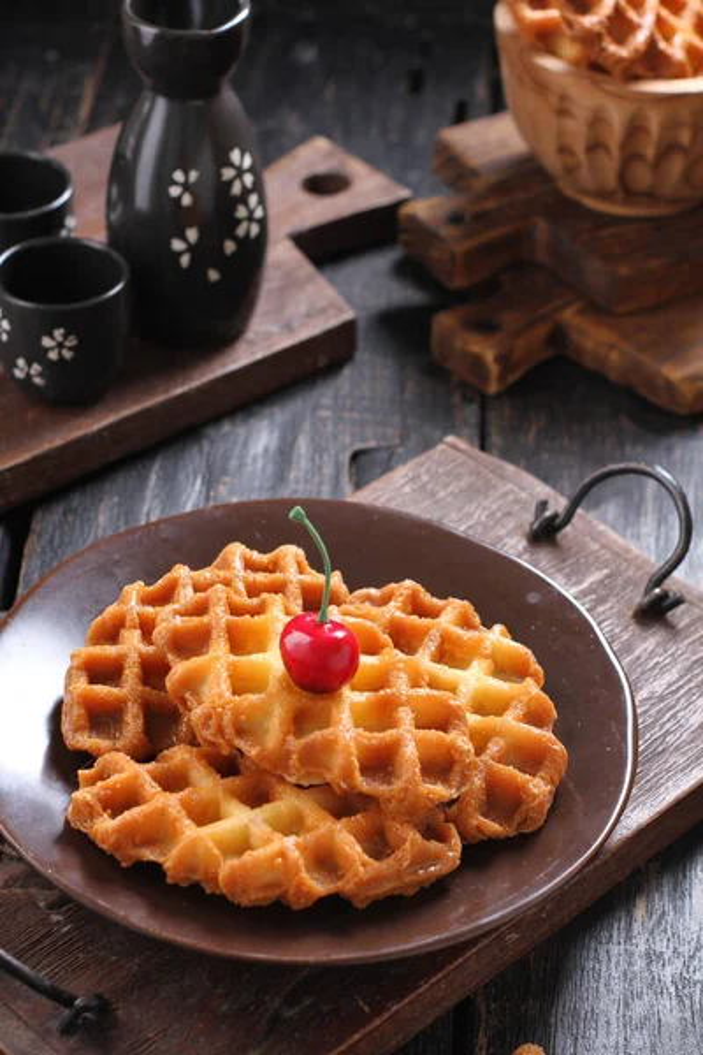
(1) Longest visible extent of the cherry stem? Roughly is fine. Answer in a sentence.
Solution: It measures roughly 3 cm.
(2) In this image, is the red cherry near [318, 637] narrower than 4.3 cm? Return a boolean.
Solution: true
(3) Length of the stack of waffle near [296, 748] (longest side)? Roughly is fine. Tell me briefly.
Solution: Looks like 15 cm.
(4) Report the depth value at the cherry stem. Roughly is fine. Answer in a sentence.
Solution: The depth is 71 cm.
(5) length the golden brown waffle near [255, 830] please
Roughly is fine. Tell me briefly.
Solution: Maybe 11 cm.
